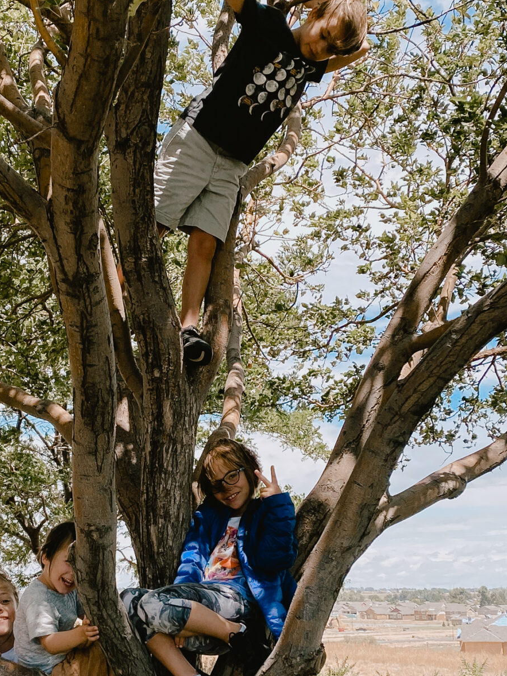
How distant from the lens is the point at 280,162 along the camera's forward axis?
6004 millimetres

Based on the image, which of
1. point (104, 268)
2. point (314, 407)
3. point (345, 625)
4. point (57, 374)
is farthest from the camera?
point (345, 625)

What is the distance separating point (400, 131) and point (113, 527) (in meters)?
5.49

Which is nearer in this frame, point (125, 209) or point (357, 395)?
point (125, 209)

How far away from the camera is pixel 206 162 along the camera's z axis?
4.37 m

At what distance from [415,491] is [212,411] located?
6.12 m

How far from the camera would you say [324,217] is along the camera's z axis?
8021 millimetres

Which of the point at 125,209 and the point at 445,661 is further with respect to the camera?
the point at 445,661

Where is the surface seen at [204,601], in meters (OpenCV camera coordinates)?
(-0.21, 1.14, 3.64)

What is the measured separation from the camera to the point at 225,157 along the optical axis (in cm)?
437

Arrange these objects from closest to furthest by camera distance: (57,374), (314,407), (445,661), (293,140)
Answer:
(293,140) → (314,407) → (57,374) → (445,661)

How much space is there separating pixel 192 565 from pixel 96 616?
27.1 inches

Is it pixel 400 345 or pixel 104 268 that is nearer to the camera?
pixel 104 268

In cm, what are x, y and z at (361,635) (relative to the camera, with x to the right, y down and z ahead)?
(573, 1583, 4546)

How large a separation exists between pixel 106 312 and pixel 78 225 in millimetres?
372

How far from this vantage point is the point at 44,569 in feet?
13.3

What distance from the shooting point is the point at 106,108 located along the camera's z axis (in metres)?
2.33

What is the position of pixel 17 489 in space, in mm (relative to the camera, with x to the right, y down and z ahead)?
(-2777, 1776, 9770)

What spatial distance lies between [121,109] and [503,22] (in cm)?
386

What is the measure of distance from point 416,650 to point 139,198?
21.5 metres

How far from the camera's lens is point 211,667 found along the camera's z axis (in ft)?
14.3

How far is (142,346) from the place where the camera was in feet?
13.2

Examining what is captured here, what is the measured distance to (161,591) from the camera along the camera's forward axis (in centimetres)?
367
